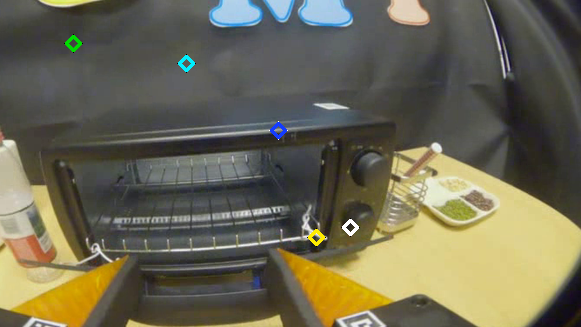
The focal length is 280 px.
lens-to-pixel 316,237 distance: 30.9 cm
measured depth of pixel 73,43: 39.0 cm
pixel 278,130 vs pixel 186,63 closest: pixel 278,130
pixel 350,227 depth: 29.5 cm
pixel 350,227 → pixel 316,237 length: 4.2 cm
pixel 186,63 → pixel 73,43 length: 25.8 cm
